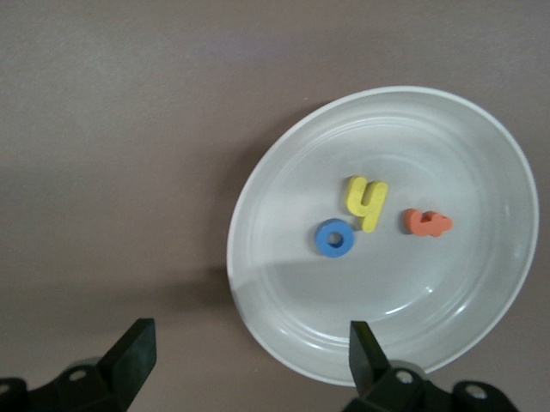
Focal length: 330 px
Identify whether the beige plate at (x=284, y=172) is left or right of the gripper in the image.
Right.
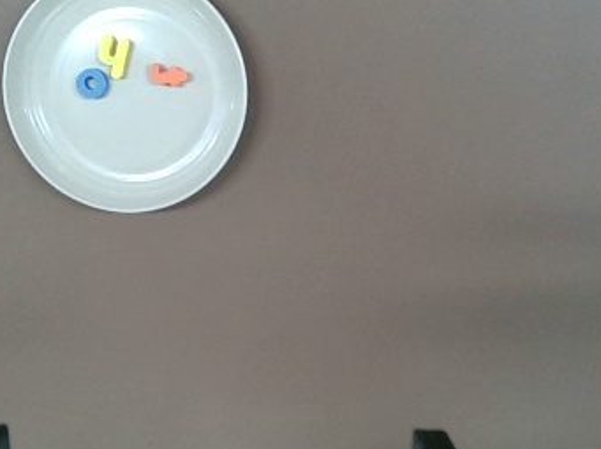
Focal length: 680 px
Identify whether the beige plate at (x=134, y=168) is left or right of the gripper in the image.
Left.
